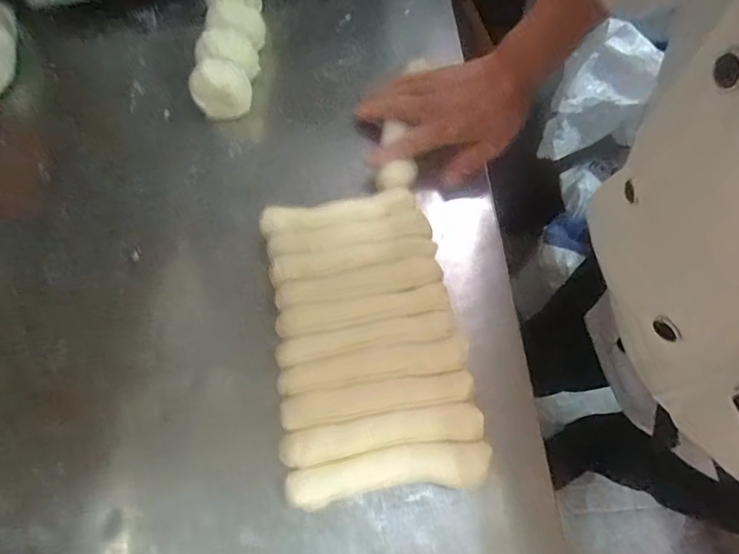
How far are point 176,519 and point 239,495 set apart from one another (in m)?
0.04

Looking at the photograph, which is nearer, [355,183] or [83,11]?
[355,183]

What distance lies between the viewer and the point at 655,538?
992 mm

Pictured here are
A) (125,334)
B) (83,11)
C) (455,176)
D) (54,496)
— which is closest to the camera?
(54,496)

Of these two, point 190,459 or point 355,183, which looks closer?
point 190,459

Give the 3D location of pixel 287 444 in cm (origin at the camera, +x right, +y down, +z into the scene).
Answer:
(-5.7, 11.6, 33.1)

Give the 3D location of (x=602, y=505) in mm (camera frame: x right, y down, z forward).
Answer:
(491, 484, 1008)

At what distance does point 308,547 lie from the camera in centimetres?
32.1

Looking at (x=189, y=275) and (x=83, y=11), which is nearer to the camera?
(x=189, y=275)

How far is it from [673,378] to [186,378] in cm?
32.6

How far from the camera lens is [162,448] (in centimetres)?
34.7

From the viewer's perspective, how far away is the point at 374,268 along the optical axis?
14.85 inches

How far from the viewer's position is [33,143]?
1.501ft

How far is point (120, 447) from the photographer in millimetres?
348

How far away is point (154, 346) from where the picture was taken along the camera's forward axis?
37.9 centimetres

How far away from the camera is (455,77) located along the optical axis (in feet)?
1.38

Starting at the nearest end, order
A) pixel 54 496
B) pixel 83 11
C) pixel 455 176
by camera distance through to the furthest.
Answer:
pixel 54 496
pixel 455 176
pixel 83 11

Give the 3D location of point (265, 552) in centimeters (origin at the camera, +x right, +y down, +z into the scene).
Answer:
(-7.0, 18.4, 31.9)

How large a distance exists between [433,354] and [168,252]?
24.8 centimetres

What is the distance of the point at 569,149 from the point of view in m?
0.83

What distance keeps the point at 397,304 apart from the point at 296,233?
10.2 centimetres

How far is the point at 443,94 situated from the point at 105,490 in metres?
0.41

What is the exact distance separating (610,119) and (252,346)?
2.272ft
